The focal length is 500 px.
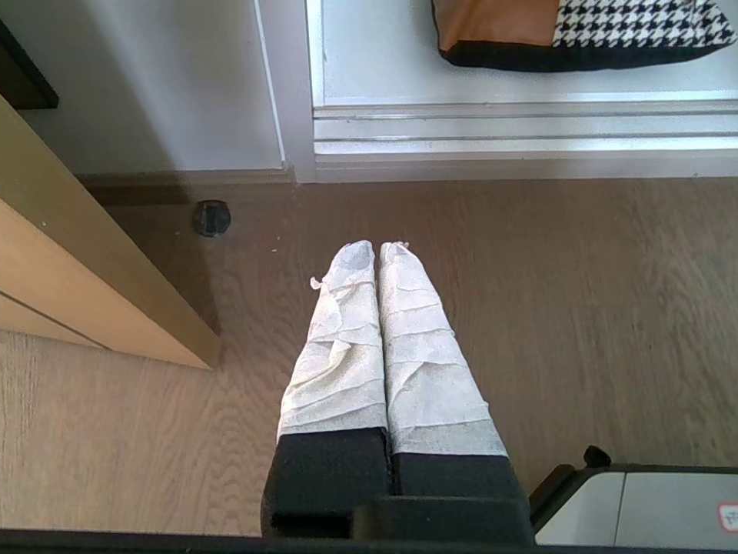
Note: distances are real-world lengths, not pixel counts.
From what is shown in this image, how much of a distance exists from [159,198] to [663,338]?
80.4 cm

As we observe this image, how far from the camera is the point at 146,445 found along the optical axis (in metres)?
0.665

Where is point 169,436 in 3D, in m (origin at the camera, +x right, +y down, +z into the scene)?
(-0.279, 0.223, 0.672)

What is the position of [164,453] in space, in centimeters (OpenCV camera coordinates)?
(-28.3, 24.5, 66.4)

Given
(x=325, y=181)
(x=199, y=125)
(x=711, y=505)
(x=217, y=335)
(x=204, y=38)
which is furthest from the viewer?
(x=325, y=181)

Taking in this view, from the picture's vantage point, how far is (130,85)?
56.4cm

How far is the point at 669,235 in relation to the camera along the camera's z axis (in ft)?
2.773

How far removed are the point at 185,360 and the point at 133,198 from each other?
12.14 inches

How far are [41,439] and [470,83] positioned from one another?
84.5 centimetres

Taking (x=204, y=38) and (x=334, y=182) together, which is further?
(x=334, y=182)

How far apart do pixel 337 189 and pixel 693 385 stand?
60.5 centimetres

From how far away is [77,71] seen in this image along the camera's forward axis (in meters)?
0.533

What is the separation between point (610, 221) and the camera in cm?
84.8

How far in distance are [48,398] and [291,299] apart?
0.378 m

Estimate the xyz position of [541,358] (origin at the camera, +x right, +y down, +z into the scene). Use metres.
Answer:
(0.250, 0.119, 0.756)

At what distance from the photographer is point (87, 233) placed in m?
0.318

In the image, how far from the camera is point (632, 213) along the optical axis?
855 millimetres

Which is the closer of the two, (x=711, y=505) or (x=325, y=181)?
(x=711, y=505)

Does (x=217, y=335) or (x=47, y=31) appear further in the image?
(x=217, y=335)

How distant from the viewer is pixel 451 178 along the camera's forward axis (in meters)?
0.848

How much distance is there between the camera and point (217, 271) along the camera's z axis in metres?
0.768

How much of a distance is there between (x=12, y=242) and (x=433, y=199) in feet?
2.109

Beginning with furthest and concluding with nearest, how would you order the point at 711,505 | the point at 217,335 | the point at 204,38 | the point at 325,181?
the point at 325,181 > the point at 217,335 > the point at 204,38 > the point at 711,505
